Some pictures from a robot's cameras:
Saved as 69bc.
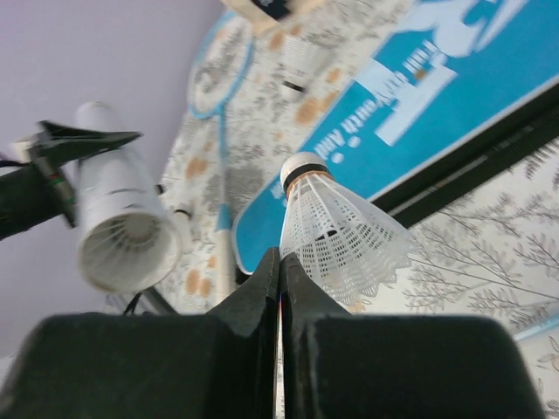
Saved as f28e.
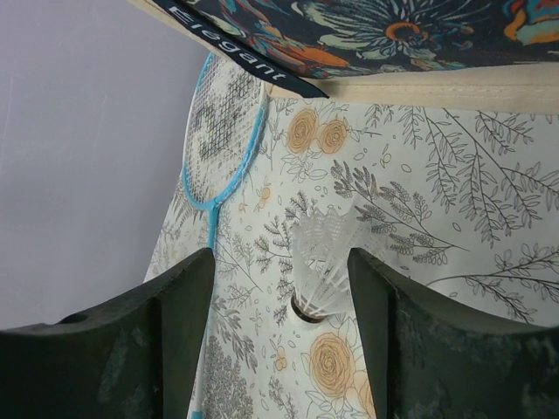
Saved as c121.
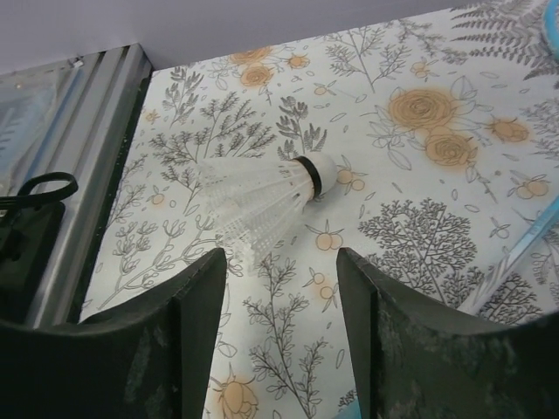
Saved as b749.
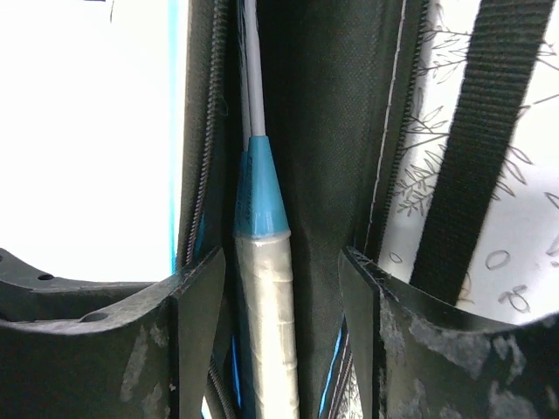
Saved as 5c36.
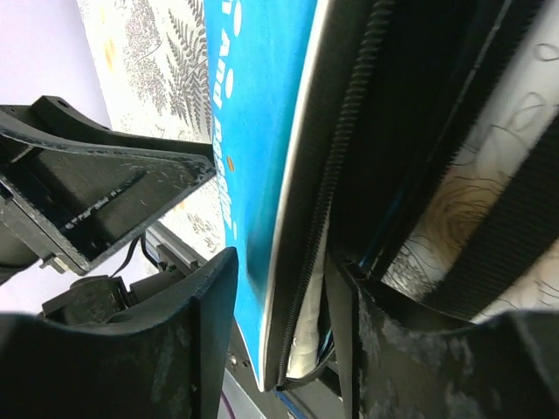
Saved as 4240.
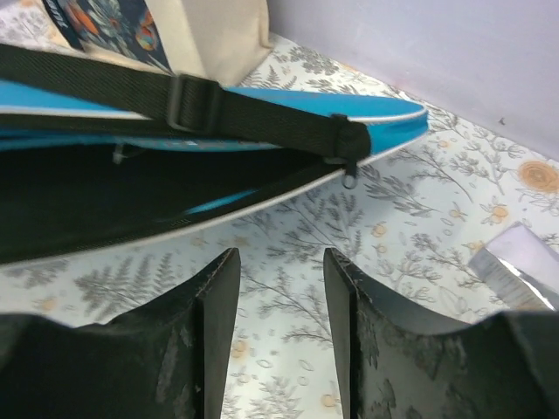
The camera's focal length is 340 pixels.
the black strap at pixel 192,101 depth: 14.3 centimetres
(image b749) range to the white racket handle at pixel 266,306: 14.8 centimetres
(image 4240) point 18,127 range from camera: 13.1 centimetres
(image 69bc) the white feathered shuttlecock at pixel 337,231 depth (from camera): 15.2 centimetres
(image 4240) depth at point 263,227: 32.8 centimetres
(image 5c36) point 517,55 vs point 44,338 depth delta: 5.0 centimetres
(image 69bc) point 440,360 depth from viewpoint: 3.1 centimetres
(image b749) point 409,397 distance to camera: 7.1 centimetres
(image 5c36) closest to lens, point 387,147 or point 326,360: Point 387,147
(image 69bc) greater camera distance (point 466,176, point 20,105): Point 20,105
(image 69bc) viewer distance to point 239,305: 8.6 centimetres
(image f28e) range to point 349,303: 20.0 centimetres
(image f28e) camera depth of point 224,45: 22.7 centimetres
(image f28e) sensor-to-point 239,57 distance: 23.9 centimetres
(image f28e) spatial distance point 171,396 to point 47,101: 47.8 centimetres
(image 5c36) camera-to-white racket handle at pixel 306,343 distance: 16.0 centimetres
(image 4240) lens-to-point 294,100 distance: 22.3 centimetres
